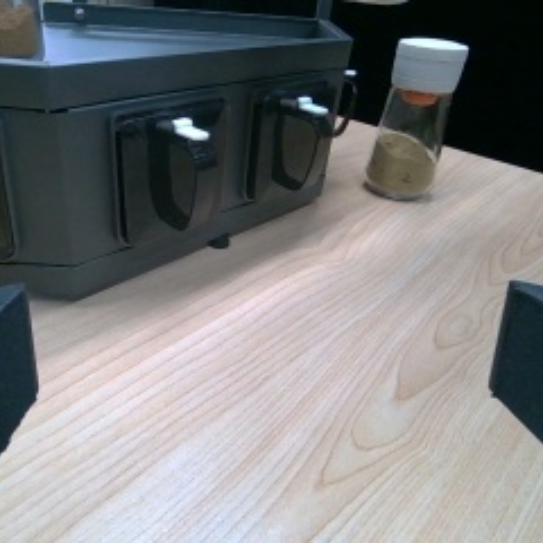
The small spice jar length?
162 millimetres.
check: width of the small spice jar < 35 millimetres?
No.
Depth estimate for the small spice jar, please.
514 millimetres.
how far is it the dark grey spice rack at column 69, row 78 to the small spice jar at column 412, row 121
382 millimetres.
